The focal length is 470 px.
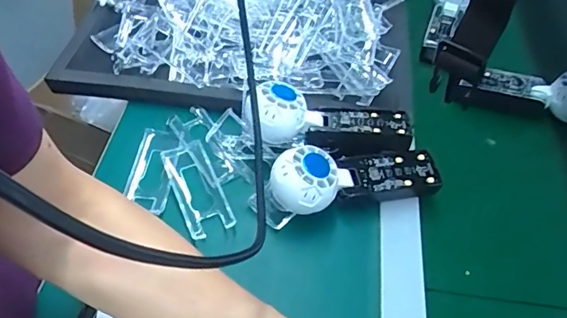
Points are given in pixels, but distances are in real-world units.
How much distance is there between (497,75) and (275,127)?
0.978 feet

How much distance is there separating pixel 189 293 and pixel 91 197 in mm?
87

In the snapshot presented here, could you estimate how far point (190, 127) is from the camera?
51.4cm

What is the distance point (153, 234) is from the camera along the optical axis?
309 mm

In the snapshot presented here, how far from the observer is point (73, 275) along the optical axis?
0.29 meters

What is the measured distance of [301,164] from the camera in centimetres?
41.8

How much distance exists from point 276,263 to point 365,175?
12.3 cm

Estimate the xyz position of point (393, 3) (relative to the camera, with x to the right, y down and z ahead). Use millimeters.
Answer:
(150, -213, 638)

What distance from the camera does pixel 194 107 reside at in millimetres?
536

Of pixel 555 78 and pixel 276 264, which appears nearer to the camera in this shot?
pixel 276 264

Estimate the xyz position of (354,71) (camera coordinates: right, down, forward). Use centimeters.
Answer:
(8.5, -10.5, 55.7)

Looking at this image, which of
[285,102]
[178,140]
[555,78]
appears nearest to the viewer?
[285,102]

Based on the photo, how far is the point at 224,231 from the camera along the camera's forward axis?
1.461 feet

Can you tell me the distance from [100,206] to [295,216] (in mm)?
201

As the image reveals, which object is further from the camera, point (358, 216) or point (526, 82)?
point (526, 82)

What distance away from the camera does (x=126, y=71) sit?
0.56m

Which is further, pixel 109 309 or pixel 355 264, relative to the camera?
pixel 355 264

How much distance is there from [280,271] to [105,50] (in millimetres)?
366

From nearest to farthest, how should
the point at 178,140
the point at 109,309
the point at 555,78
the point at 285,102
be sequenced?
the point at 109,309, the point at 285,102, the point at 178,140, the point at 555,78

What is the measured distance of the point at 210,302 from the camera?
0.30 meters

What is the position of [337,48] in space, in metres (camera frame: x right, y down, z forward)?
(0.063, -0.130, 0.548)

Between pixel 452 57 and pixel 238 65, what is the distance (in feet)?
1.11

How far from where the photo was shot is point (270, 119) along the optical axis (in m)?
0.46
